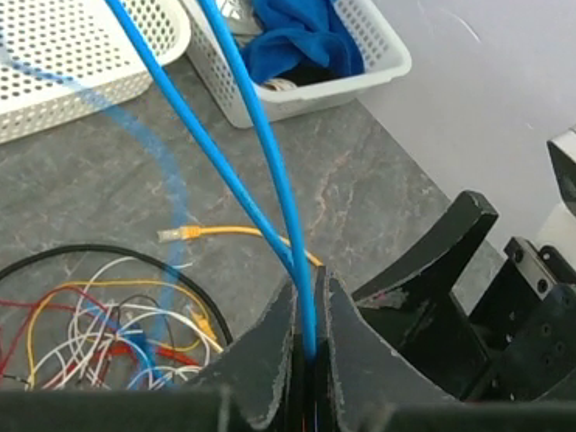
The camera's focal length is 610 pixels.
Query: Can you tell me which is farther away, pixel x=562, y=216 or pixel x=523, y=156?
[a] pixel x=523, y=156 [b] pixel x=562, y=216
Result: [a]
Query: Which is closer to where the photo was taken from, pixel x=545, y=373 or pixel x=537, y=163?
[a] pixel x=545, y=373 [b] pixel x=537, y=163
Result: [a]
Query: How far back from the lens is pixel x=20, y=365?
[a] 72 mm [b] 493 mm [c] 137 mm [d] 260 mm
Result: [b]
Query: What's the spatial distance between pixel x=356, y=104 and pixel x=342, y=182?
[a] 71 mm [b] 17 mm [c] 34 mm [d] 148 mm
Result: [d]
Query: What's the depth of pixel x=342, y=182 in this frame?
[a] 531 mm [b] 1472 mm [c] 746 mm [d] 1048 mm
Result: [c]
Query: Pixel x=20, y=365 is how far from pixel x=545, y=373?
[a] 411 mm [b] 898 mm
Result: [a]
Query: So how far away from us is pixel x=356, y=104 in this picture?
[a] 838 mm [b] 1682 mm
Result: [a]
